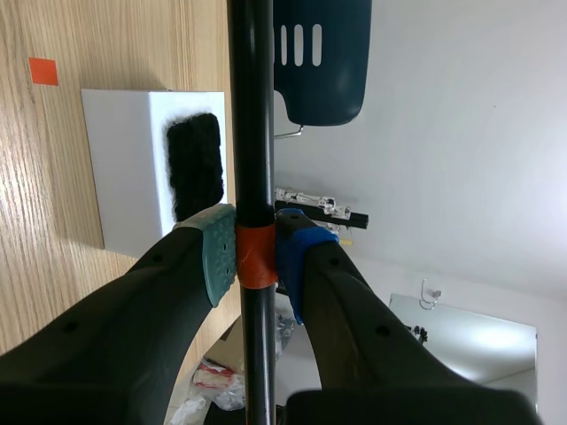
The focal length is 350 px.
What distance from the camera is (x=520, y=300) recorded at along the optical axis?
2.247m

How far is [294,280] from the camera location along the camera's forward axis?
0.103 metres

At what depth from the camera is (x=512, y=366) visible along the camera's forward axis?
7.225 feet

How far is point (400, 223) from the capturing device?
84.15 inches

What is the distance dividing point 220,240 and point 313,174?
6.380 ft

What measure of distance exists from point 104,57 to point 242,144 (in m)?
0.279

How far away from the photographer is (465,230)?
6.474 ft

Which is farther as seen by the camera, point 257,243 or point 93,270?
point 93,270

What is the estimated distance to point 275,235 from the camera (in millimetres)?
121

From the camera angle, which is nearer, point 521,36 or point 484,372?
point 521,36

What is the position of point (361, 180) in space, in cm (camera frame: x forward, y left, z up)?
(194.5, -40.8, 17.0)

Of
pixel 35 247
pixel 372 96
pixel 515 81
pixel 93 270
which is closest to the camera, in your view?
pixel 35 247

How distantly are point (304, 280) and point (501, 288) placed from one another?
267.1cm

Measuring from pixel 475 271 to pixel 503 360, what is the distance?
1.995 ft

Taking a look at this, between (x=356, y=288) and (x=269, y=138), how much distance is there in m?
0.057

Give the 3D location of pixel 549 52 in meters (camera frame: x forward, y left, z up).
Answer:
(1.153, -0.879, 0.533)

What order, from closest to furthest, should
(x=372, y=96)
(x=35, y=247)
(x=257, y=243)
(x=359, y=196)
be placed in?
(x=257, y=243)
(x=35, y=247)
(x=372, y=96)
(x=359, y=196)

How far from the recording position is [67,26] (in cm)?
27.6

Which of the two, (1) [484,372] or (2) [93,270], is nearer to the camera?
(2) [93,270]

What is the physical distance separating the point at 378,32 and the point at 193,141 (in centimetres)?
122.5

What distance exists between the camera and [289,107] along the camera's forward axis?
3.500 ft

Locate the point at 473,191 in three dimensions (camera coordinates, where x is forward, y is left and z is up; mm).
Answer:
(1725, -925, 94)

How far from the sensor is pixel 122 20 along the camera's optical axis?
12.69 inches
